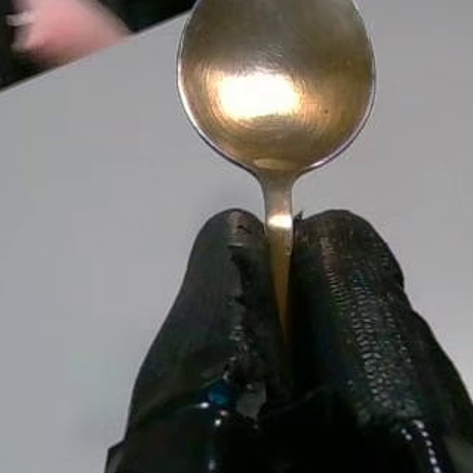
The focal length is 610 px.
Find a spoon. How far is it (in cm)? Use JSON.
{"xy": [276, 60], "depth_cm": 12.3}
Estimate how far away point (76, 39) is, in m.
0.892
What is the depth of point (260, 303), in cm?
7.0
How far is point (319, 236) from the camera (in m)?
0.088
